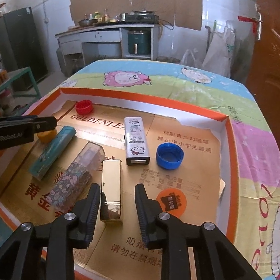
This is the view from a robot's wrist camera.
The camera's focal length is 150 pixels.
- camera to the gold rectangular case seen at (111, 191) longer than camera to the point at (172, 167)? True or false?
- false
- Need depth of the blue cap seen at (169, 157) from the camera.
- Depth: 16.4 cm.
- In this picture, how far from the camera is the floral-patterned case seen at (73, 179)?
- Looks like 12.9 cm.
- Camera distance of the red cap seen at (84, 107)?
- Its depth is about 23.9 cm.
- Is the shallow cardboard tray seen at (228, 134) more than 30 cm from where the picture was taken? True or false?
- false
